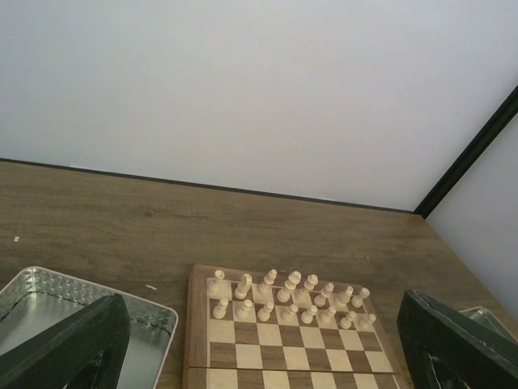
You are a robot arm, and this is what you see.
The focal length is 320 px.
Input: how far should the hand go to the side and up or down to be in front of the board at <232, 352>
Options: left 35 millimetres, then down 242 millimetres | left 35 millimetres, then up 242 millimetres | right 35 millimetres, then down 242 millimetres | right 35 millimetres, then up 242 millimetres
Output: left 35 millimetres, then down 242 millimetres
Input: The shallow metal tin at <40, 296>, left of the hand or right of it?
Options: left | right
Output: left
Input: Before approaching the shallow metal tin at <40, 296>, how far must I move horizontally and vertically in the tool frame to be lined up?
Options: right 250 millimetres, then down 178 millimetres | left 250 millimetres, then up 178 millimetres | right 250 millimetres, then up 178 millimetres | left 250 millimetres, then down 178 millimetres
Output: left 250 millimetres, then down 178 millimetres
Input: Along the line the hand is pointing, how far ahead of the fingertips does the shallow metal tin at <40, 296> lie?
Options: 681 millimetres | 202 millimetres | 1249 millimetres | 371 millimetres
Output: 202 millimetres
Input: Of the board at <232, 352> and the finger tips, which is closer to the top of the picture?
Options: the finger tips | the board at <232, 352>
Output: the finger tips
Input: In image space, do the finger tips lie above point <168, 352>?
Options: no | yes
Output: yes
